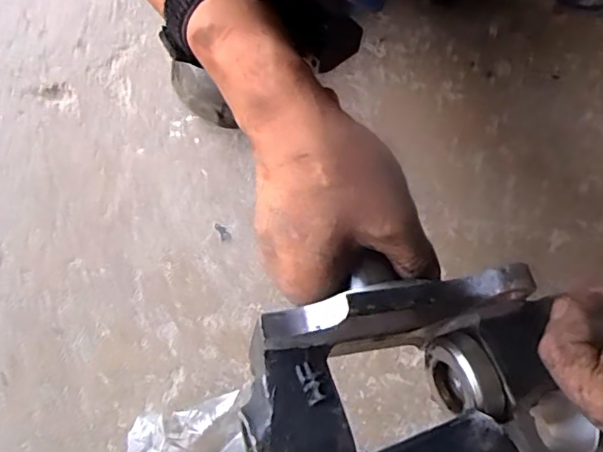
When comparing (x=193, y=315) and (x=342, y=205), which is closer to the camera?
(x=342, y=205)

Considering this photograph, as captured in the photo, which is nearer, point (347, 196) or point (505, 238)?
point (347, 196)

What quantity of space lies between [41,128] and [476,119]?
0.381 metres

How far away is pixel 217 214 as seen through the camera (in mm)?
462

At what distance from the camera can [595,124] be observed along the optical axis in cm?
46.7

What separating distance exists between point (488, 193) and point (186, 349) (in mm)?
281

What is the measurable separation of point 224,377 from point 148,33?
0.309 metres

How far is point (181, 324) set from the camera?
1.455 ft

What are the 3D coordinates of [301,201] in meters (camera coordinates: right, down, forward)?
(0.000, -0.011, 0.253)

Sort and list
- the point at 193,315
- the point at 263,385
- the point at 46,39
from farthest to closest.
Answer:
the point at 46,39
the point at 193,315
the point at 263,385

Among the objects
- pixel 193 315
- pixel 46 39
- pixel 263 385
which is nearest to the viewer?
pixel 263 385

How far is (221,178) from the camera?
0.466 m

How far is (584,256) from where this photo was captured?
17.58 inches

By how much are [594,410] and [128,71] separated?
1.427 ft

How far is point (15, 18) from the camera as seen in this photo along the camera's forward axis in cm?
50.2

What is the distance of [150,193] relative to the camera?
0.468 m

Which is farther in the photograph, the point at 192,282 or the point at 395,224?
the point at 192,282

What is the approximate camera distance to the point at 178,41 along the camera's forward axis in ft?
0.926

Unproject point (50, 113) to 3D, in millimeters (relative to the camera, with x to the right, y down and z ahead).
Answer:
(-222, -100, 482)

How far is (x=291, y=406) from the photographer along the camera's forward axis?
0.242 metres

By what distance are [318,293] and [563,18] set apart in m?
0.380

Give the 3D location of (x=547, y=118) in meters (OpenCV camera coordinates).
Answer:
(0.211, -0.093, 0.473)

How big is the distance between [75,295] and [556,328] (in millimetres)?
356
